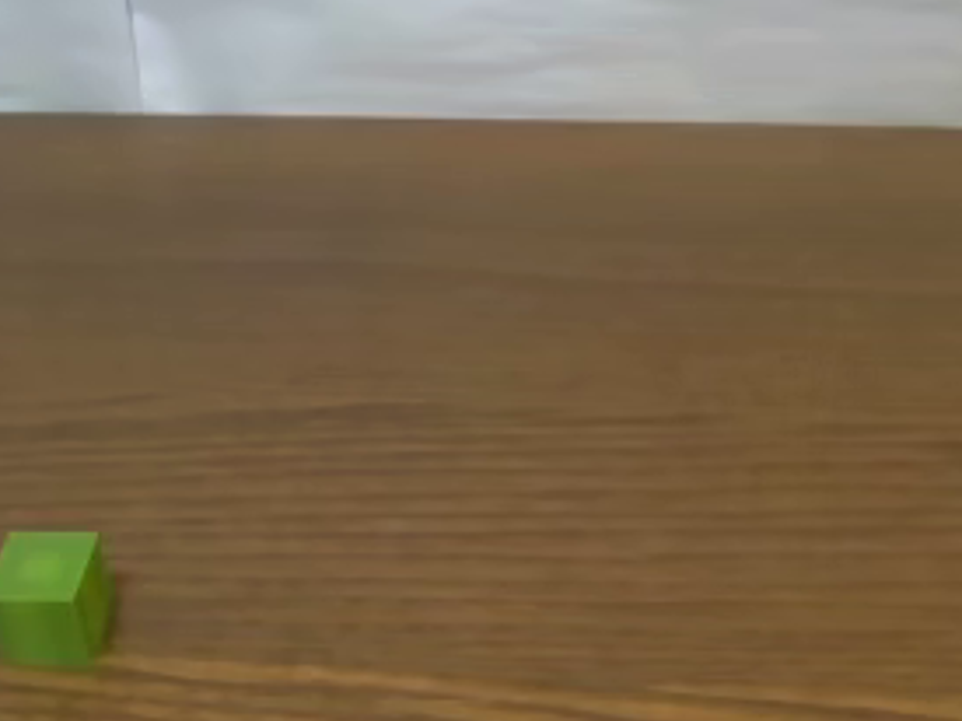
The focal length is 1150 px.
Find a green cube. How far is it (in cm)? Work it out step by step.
Location: (47, 596)
Endpoints: (45, 533), (45, 663)
Apparent size = 663 - 533 = 130 px
Real size ≈ 3.5 cm
Depth = focal length · real size / apparent size = 1150 · 3.5 / 130 = 31.0 cm
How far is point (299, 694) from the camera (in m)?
0.307
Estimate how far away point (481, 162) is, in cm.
58.6
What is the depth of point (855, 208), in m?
0.533
